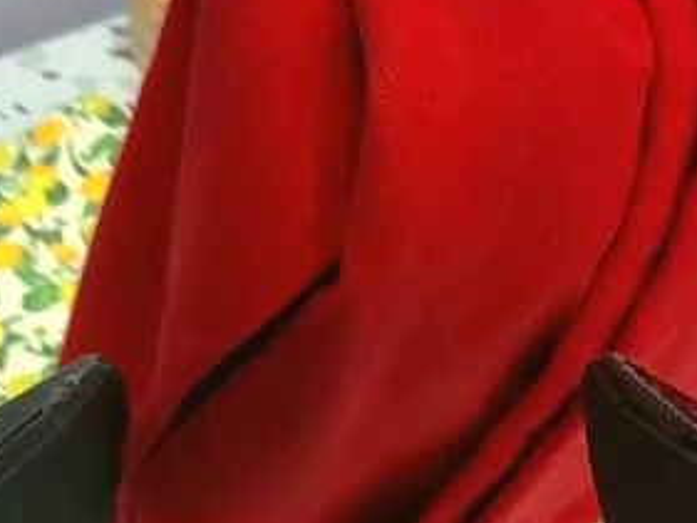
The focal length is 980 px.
(1) depth of the surface at (308,127)
a) 114 mm b) 211 mm
Solution: a
(2) 160 mm — is the surface at (442,184) closer than that to the camera?
a) Yes b) No
Solution: a
(3) how far away is the surface at (269,444) from the camera in this shot
a) 76 mm b) 140 mm c) 473 mm d) 257 mm
Solution: b
(4) Let me know the depth of the surface at (16,430).
a) 209 mm b) 111 mm
Solution: b
(5) How far does the camera sit from the surface at (472,219)?
a) 124 mm b) 74 mm c) 44 mm
Solution: a
(6) The surface at (355,21) is how far from the camera?
a) 190 mm b) 39 mm c) 112 mm d) 66 mm
Solution: c
(7) I want to know how far the surface at (269,444) is from the surface at (472,219).
a) 87 mm b) 44 mm
Solution: b
(8) Now find how far the surface at (308,127) is from the surface at (442,184).
a) 18 mm b) 37 mm
Solution: a
